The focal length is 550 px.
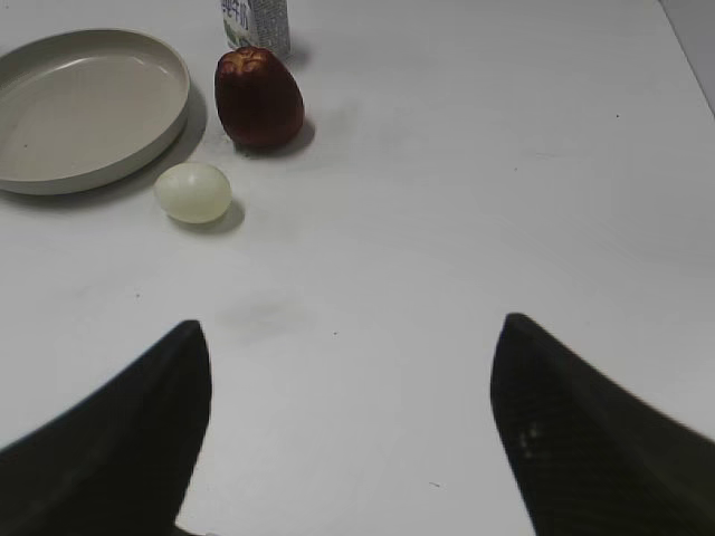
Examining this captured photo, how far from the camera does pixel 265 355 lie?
35.0cm

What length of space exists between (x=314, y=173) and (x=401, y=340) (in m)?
0.164

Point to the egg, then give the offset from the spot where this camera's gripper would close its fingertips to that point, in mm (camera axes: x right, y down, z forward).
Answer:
(192, 192), offset (-113, -63, 255)

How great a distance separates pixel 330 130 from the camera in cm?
47.2

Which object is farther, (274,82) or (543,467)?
(274,82)

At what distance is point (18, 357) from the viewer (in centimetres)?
35.9

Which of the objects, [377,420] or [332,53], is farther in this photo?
[332,53]

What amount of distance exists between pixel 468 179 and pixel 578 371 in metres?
0.347

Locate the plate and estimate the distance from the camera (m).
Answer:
[78, 105], 0.483 m

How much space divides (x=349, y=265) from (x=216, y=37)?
312 millimetres

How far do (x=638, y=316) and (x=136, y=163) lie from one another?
14.85 inches

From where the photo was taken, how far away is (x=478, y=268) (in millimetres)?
379

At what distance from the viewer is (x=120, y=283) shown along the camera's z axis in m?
0.391

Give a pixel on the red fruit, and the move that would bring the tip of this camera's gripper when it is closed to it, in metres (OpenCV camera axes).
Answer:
(259, 96), offset (-0.073, -0.138, 0.287)

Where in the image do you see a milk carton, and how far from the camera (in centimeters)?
(257, 24), 48.6 centimeters

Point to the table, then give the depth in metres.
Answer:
(469,201), 0.415 metres

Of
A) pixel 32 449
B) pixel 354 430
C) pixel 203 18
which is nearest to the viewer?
pixel 32 449

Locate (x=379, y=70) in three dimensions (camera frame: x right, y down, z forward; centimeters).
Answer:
(1.8, -16.5, 51.4)

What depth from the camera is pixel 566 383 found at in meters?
0.089

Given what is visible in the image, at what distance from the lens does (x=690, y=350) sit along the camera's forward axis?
33.6cm

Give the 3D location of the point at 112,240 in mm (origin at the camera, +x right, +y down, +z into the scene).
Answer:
(-186, -5, 415)

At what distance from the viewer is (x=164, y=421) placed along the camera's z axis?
0.095 meters
